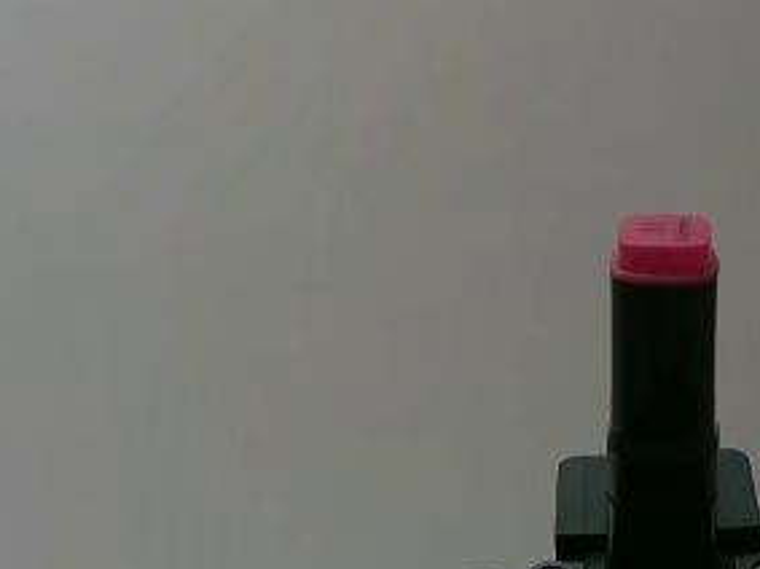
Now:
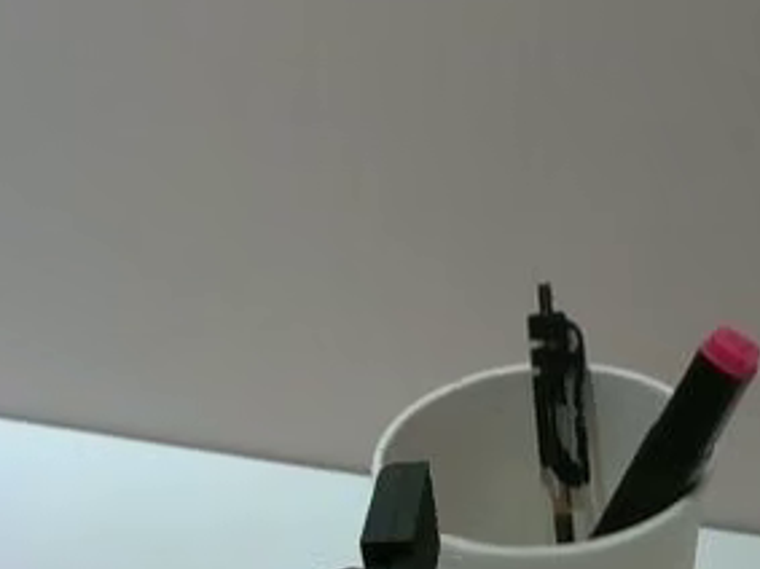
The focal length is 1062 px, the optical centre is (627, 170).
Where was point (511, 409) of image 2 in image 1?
out of view
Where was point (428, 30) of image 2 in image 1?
[538, 520]
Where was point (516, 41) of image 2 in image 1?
hidden
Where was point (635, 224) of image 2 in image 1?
out of view
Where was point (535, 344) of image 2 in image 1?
out of view
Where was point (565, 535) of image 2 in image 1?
out of view
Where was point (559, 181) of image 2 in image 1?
out of view
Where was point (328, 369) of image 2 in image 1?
out of view
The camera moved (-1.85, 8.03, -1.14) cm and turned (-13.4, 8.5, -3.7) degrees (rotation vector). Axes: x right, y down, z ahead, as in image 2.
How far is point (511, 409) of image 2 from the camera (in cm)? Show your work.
Match in image 1: out of view, so can't triangulate
Estimated depth ≈ 30.9 cm
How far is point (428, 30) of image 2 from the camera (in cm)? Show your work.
Match in image 1: (538, 520)
Lens distortion: small
Without the rotation = (538, 520) rotated by (13.4, -8.5, 3.7) degrees = (369, 254)
Shift in y = 254 - 30 = 224 px
Pixels from centre = 254 - 170 = 84 px
Depth = (focal length × move down - pixels from centre × move ahead) / shift = (1062 × 8.03 - 84 × (-1.14)) / 224 = (8527.86 - (-95.76)) / 224 = 8623.62 / 224 = 38.5 cm
